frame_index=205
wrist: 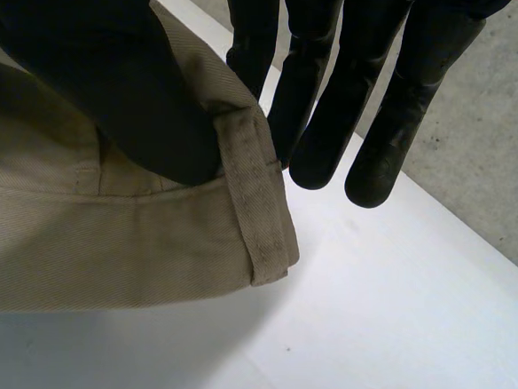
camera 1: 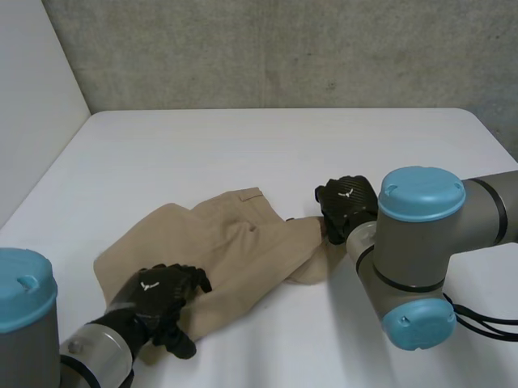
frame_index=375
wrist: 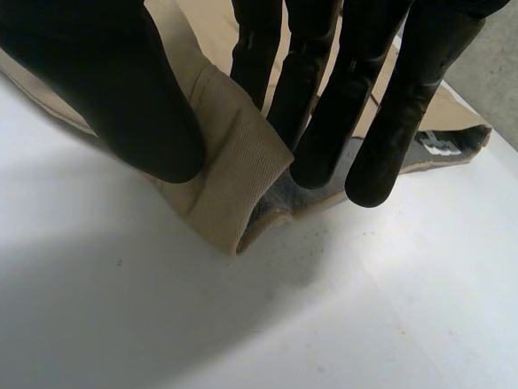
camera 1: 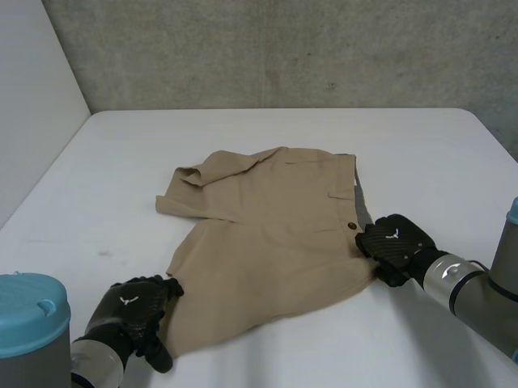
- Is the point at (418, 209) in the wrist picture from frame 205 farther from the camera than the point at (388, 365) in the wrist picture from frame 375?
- Yes.
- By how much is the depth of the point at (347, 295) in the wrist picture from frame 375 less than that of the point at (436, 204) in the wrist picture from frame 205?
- 0.443 m.
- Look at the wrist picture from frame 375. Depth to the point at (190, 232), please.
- 0.129 m.
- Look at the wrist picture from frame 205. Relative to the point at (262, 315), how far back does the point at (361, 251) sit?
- 0.118 m.
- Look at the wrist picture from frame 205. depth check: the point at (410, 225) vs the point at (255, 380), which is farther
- The point at (410, 225).
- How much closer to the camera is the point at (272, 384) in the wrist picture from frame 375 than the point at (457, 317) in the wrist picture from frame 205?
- 0.290 m.
